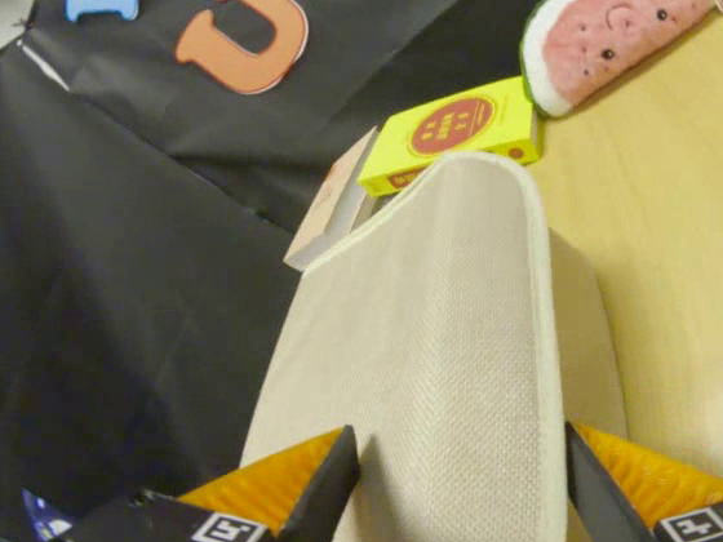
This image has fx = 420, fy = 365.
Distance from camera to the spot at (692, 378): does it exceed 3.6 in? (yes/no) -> yes
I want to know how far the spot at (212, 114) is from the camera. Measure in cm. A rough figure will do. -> 96 cm
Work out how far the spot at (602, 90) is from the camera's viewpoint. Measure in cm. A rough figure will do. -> 42 cm
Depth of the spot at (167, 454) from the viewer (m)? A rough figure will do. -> 0.80 m
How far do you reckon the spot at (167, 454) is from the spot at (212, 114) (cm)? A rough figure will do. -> 94 cm
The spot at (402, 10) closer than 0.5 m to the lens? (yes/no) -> no
